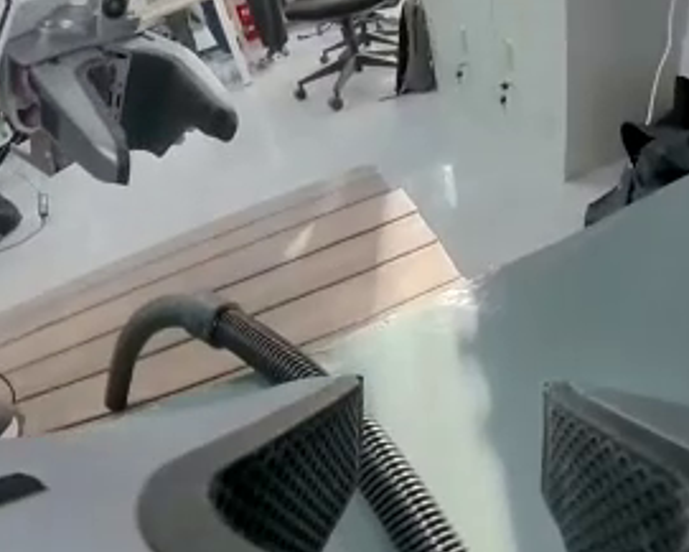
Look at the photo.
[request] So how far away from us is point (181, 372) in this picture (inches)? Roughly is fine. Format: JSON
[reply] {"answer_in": 22}
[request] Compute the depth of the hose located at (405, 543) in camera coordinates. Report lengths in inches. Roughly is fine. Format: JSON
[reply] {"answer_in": 9}
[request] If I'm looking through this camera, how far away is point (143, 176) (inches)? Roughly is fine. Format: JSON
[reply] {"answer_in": 76}
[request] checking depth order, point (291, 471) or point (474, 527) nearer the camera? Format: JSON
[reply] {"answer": "point (291, 471)"}
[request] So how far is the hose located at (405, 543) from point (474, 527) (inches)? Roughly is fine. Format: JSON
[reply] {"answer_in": 2}
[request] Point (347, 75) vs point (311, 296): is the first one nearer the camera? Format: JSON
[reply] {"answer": false}
